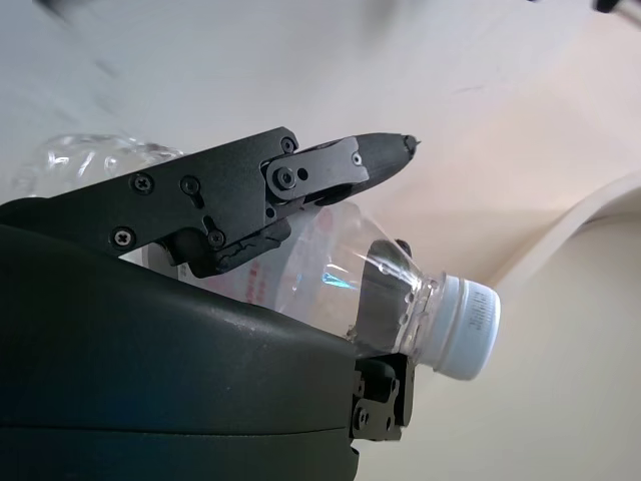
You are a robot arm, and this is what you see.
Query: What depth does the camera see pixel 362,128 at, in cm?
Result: 40.9
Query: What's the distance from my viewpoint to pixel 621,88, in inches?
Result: 26.3
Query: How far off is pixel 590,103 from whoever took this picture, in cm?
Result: 67.8
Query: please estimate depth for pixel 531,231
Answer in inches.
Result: 26.6
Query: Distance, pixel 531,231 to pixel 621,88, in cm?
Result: 29.0
